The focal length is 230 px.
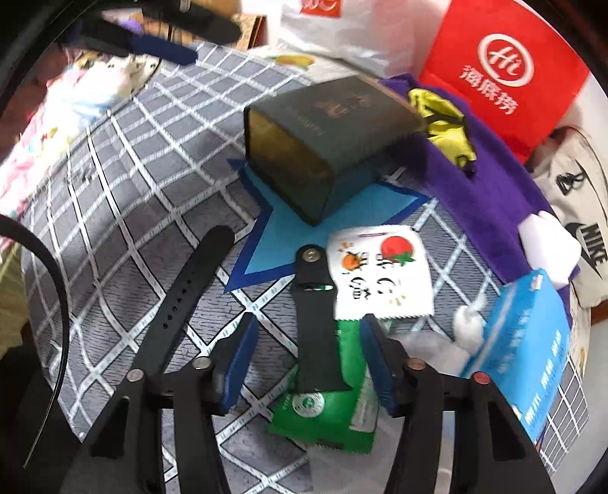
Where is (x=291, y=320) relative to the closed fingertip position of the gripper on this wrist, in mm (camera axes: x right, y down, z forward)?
(-11, 0, 5)

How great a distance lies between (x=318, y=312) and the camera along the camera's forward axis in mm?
133

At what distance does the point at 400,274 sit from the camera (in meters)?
0.137

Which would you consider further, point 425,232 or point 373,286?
point 425,232

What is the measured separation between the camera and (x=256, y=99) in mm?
207

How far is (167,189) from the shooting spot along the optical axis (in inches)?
6.01

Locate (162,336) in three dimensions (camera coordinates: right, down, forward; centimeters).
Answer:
(-8.9, 4.7, 11.6)

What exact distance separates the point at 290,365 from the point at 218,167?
156 mm

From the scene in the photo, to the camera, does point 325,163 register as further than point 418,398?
Yes

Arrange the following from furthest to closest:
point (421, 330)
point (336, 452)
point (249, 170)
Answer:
point (249, 170) > point (421, 330) > point (336, 452)

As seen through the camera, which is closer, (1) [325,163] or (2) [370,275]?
(1) [325,163]

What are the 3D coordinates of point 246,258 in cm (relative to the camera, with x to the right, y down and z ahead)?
(-4.0, 0.0, 14.6)

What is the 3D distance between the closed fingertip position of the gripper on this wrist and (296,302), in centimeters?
1.6

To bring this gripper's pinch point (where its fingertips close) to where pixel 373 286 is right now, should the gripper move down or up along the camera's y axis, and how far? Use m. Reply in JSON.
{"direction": "up", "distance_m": 0.019}

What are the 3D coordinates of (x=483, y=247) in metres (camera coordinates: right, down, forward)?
(0.160, -0.010, 0.170)

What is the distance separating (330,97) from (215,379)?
16.9 cm

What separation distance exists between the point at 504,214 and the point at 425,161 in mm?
135

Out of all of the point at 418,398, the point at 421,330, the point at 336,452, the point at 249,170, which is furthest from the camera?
the point at 249,170

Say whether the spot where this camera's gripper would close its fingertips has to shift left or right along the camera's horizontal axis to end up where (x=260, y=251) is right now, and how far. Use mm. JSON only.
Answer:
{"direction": "left", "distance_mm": 33}

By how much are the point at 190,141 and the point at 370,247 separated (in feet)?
0.601

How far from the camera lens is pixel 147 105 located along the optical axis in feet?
0.635

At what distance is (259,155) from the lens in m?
0.150

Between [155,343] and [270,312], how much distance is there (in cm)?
7.6

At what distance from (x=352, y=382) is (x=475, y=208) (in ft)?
0.558

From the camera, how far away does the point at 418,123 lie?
0.147 meters

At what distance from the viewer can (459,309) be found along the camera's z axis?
14.3 cm

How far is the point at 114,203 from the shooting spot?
14.0cm
